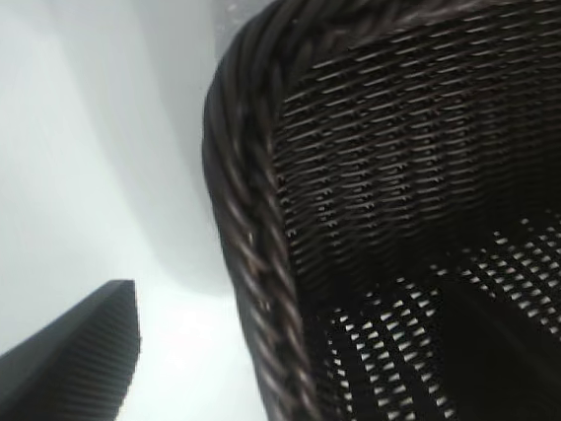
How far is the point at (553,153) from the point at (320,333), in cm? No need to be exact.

From the point at (553,153) to the point at (320,333) it is 16 centimetres.

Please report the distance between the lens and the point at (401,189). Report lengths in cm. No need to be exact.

From the lens, the point at (401,189) is about 26 centimetres away.

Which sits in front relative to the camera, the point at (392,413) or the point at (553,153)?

Of the two, the point at (392,413) and the point at (553,153), the one nearest the camera is the point at (392,413).

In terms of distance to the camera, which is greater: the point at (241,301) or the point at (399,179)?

Comparing how far the point at (241,301) and the point at (399,179) are from the camera, the farther is the point at (399,179).

